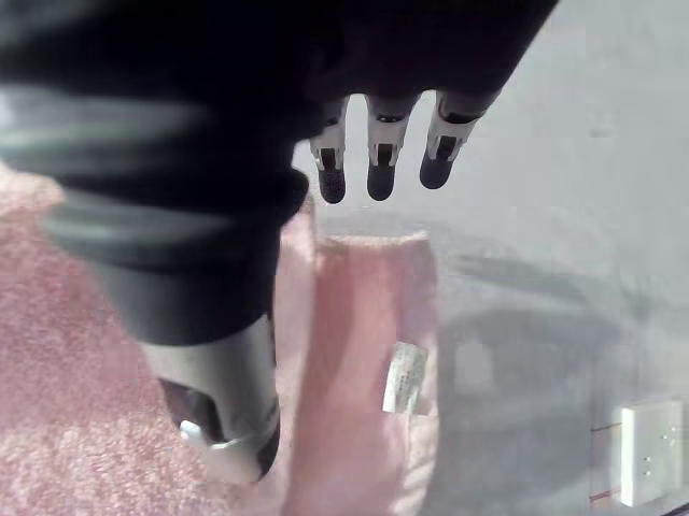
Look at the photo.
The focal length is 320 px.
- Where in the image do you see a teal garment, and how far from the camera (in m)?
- There isn't a teal garment in this view.
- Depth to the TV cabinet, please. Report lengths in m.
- I don't see a TV cabinet.
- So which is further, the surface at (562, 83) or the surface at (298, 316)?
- The surface at (562, 83) is more distant.
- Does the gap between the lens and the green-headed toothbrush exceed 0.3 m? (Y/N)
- I don't see a green-headed toothbrush.
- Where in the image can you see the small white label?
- (404, 378)
